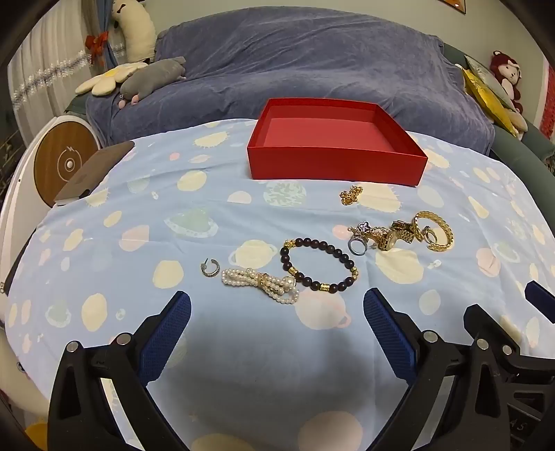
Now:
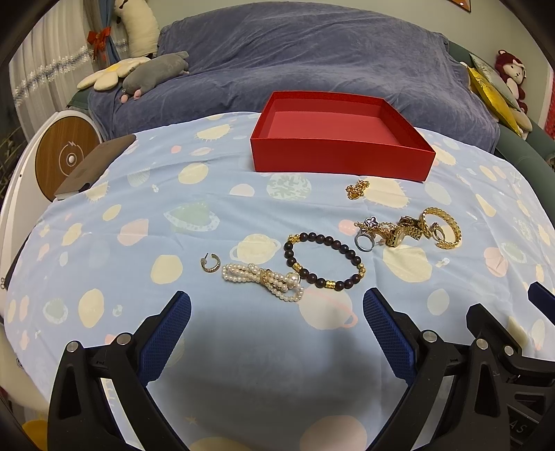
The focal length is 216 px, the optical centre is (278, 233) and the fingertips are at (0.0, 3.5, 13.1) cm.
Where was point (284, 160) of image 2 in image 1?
[280, 167]
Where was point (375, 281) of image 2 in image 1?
[368, 283]
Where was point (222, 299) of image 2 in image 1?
[222, 302]
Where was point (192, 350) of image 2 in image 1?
[192, 350]
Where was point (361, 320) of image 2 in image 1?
[354, 321]
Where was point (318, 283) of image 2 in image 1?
[313, 286]
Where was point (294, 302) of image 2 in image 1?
[290, 304]
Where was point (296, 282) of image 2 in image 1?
[292, 285]
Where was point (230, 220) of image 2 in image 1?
[228, 226]
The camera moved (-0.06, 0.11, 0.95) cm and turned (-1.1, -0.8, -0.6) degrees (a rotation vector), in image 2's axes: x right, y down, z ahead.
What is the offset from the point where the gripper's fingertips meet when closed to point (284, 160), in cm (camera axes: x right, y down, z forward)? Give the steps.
Match in image 1: (280, 167)
Lens distortion: small
With the camera's turn undone = (280, 167) rotated by (1.1, 0.8, 0.6) degrees = (284, 162)
Disparity in y = 162 - 160 = 2 px, too small to triangulate
Depth by eye: about 25.0 cm
Right of the camera: about 0.7 cm
Down from the camera: about -8.9 cm
From the fingertips = (right, down, depth) - fingertips = (0.7, -8.9, 25.0) - (0.0, 3.5, 13.1) = (0.7, -12.4, 11.9) cm
Would the fingertips close on that exact spot? no
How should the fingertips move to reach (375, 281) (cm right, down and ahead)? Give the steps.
Match in image 1: (368, 283)
Lens distortion: small
With the camera's turn undone = (368, 283) rotated by (1.1, 0.8, 0.6) degrees = (371, 280)
Disparity in x = 371 - 375 = -4 px, too small to triangulate
Depth by eye: about 16.8 cm
Right of the camera: about 8.2 cm
Down from the camera: about 4.1 cm
From the fingertips = (right, down, depth) - fingertips = (8.2, 4.1, 16.8) - (0.0, 3.5, 13.1) = (8.2, 0.6, 3.7) cm
Would the fingertips close on that exact spot? no
